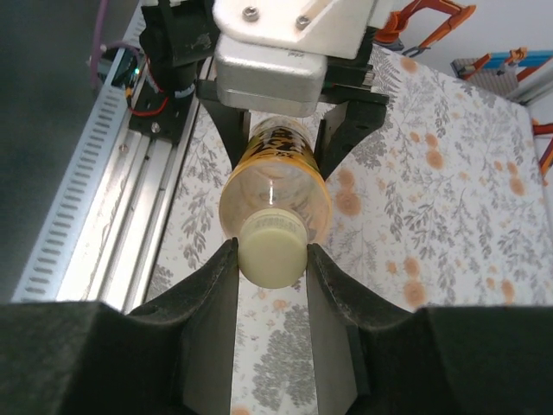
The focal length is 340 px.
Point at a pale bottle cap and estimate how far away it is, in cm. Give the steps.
Pixel: (272, 251)
Endpoints: (272, 208), (272, 288)
Size in the image = 288 − 208 = 80 px
Physical size ≈ 3.4 cm
Distance from the camera = focal length × physical size / size in the image = 340 × 3.4 / 80 = 14.4 cm
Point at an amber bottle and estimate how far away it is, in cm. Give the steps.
Pixel: (275, 185)
Endpoints: (228, 178), (327, 230)
Size in the image = √((327 − 228)² + (230 − 178)²) = 112 px
Physical size ≈ 6.0 cm
Distance from the camera = focal length × physical size / size in the image = 340 × 6.0 / 112 = 18.2 cm
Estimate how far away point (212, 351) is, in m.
0.086
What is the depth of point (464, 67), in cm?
79.3
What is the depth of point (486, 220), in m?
0.624
